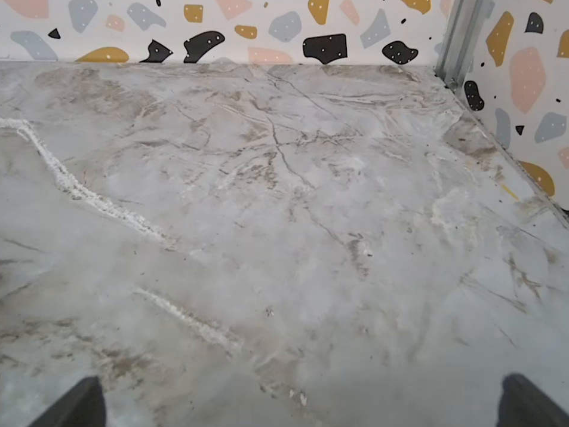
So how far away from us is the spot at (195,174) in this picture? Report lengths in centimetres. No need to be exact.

30 cm

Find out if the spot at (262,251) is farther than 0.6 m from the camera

No

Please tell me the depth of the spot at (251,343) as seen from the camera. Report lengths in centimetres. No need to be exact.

21 cm

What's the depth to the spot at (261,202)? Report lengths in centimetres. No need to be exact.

29 cm

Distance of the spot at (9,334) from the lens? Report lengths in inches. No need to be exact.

8 in

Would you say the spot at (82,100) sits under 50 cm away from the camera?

Yes

